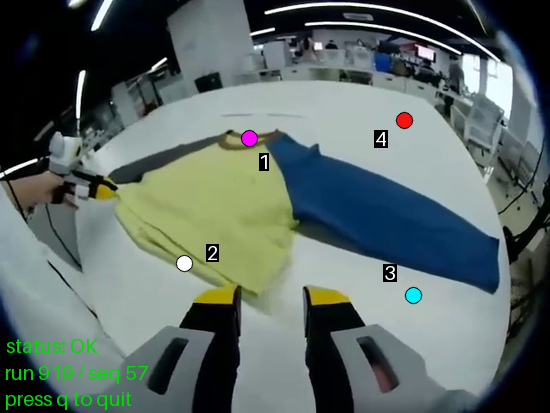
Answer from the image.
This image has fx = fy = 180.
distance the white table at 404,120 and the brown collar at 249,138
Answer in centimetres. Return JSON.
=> {"value_cm": 40.6}
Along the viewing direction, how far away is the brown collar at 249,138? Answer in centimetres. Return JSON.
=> {"value_cm": 35.5}
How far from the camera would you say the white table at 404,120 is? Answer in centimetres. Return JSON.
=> {"value_cm": 34.9}
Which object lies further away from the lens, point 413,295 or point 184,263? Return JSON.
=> {"value": "point 184,263"}
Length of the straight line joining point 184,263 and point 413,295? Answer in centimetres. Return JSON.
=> {"value_cm": 23.2}
